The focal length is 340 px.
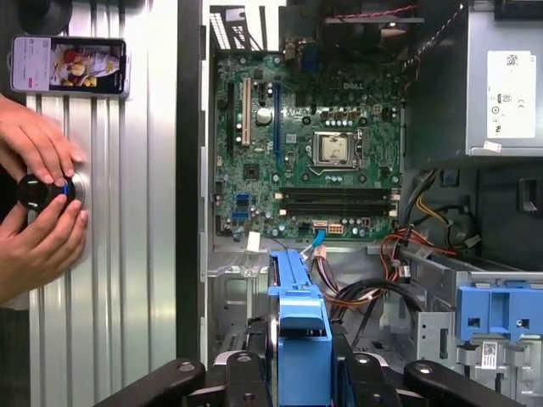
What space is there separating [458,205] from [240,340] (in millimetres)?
341

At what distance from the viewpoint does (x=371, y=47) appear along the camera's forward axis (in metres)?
0.351

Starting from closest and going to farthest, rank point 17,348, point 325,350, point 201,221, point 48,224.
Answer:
1. point 325,350
2. point 201,221
3. point 48,224
4. point 17,348

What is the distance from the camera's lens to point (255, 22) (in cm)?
36.5

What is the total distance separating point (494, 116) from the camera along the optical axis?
0.981 feet

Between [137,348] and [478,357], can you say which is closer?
[478,357]

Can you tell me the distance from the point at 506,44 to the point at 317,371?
33.2 cm

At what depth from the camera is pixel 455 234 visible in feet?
1.471

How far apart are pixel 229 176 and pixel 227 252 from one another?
100 millimetres

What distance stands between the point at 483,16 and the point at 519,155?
12.9cm

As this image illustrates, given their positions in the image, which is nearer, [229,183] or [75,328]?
[229,183]

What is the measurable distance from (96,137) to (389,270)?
1.451 ft

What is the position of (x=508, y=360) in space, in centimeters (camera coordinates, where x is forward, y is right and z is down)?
(30.1, 21.5, 13.9)

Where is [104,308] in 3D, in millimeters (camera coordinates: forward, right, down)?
(475, -237, 143)

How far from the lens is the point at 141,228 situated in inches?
18.53

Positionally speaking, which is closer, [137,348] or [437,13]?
[437,13]

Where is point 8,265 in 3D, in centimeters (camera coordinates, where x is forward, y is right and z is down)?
(42.0, -33.2, 7.4)

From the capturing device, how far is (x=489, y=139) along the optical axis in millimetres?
300

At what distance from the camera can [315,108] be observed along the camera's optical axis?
0.435m

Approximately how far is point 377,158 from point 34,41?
0.494m

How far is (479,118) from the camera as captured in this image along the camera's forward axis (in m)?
0.300

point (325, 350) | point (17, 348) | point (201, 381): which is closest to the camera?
point (201, 381)

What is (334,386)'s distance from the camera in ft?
0.391
